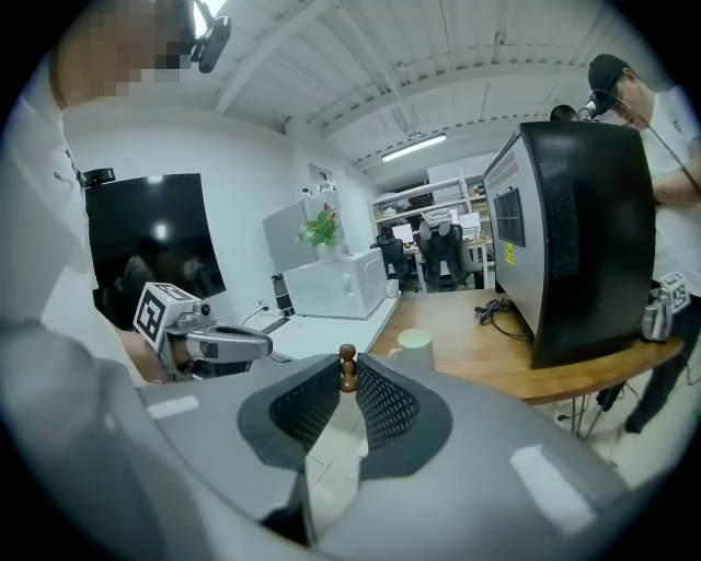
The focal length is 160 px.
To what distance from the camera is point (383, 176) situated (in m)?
3.76

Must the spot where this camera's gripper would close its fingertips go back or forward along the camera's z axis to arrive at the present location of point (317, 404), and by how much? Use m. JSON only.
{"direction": "back", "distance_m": 0.035}

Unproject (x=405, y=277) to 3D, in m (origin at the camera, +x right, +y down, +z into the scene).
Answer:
(0.943, 0.010, 2.764)

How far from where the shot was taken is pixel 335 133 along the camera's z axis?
2068 millimetres

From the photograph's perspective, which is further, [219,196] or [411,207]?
[411,207]

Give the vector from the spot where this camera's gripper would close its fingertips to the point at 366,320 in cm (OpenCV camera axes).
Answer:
(7.1, 12.7, 56.4)

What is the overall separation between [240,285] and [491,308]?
154.0 cm

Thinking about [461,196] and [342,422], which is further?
[461,196]

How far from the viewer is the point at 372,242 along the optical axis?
3.36 metres

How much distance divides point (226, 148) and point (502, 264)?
2076 mm

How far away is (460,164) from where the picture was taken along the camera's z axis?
307.0cm

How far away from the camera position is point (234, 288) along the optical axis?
114.7 cm

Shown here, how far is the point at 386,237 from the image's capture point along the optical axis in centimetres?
249.6

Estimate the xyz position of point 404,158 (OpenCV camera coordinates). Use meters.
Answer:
(1.267, -2.808, 3.317)

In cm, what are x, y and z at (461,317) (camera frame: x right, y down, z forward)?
(40.4, 14.6, 53.1)

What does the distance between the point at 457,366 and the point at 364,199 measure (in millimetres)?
3498

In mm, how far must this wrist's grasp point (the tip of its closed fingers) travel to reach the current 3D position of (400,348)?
313

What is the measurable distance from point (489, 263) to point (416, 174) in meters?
2.84

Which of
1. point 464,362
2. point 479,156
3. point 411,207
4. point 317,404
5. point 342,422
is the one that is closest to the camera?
point 317,404

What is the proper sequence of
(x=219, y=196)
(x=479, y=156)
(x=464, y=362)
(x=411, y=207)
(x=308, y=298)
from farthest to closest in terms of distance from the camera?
(x=411, y=207) → (x=479, y=156) → (x=219, y=196) → (x=308, y=298) → (x=464, y=362)

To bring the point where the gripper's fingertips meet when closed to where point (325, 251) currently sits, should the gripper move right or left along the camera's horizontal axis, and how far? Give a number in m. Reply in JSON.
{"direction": "left", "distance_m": 0.092}

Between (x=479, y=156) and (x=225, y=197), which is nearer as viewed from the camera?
(x=225, y=197)

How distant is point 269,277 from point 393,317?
3.919 feet

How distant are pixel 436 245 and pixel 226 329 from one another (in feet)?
6.05

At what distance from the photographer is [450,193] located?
3576 millimetres

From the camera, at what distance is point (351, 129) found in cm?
222.5

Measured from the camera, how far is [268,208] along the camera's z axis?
57.06 inches
